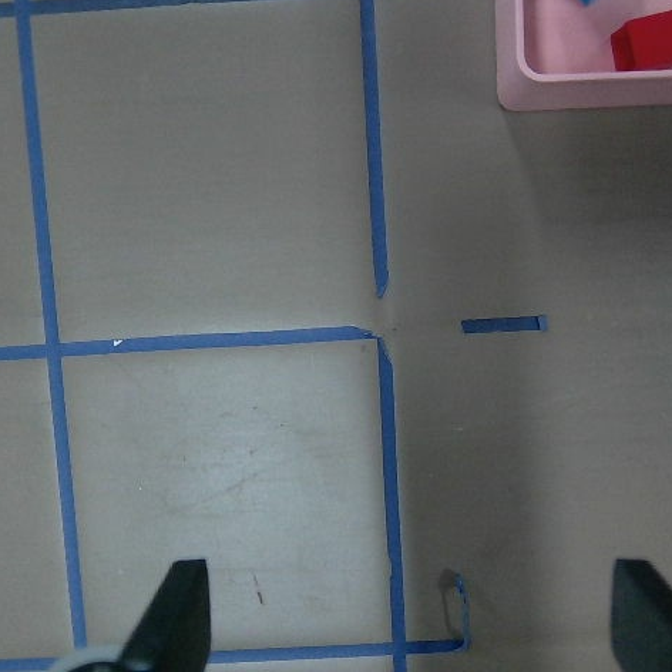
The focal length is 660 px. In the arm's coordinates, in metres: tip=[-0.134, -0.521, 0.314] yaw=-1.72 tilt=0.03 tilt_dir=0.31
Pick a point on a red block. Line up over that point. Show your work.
Red block: pixel (662, 39)
Going straight down, the gripper lands at: (387, 376)
Error right in the picture: about 0.181 m
Error up in the picture: about 0.225 m
Picture right, in the arm's axes = (cos(yaw), sin(yaw)) = (cos(-1.72), sin(-1.72)) = (-0.149, -0.989)
Picture up, in the arm's axes = (-sin(yaw), cos(yaw)) = (0.989, -0.149)
Move = error right * picture right + error up * picture up = 0.181 * (-0.149, -0.989) + 0.225 * (0.989, -0.149) = (0.196, -0.213) m
Goal = tip + move = (-0.134, -0.521) + (0.196, -0.213) = (0.062, -0.734) m
Length of the move = sqrt(0.196^2 + (-0.213)^2) = 0.289 m
Already lined up (within 0.02 m)? 0.289 >= 0.02, so no
